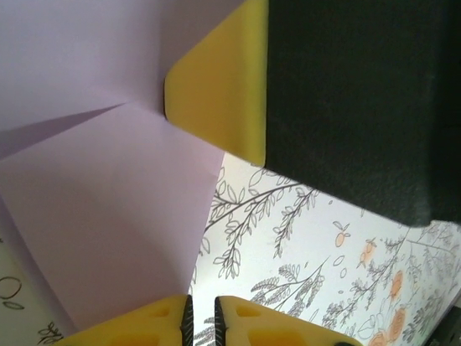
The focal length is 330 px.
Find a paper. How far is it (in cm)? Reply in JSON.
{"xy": [108, 198], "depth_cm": 9.1}
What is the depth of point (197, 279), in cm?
11.6
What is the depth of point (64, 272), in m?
0.087
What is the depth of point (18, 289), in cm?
8.0
